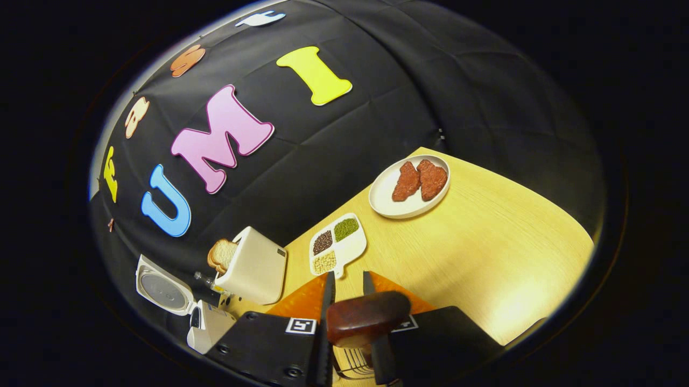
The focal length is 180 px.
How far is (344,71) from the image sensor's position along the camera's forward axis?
45.0 centimetres

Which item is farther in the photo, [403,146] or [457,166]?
[403,146]

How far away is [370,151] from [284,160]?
29.9 cm

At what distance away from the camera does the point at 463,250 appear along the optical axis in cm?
20.4

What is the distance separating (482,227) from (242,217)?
0.699 m

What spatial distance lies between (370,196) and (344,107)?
0.360 meters

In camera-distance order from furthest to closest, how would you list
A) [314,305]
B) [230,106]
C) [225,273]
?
[230,106] > [225,273] > [314,305]

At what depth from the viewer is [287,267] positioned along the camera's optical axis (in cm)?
44.4

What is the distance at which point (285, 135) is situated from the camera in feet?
1.631

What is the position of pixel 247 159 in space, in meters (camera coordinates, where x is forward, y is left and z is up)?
(0.493, 0.324, 0.143)

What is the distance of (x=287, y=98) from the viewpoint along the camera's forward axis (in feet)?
1.467

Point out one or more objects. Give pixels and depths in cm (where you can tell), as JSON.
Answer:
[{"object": "plate", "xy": [383, 192], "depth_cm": 42.1}, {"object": "chopstick holder", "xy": [355, 364]}, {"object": "wooden spoon", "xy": [368, 324]}, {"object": "toaster", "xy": [253, 266], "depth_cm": 34.7}]

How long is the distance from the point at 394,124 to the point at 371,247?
501mm

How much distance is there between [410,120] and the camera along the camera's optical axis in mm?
578

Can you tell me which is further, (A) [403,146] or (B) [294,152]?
(A) [403,146]

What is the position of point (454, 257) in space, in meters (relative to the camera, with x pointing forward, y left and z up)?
(0.207, -0.163, -0.101)

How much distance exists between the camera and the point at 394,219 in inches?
13.64

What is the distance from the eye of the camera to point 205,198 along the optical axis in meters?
0.491
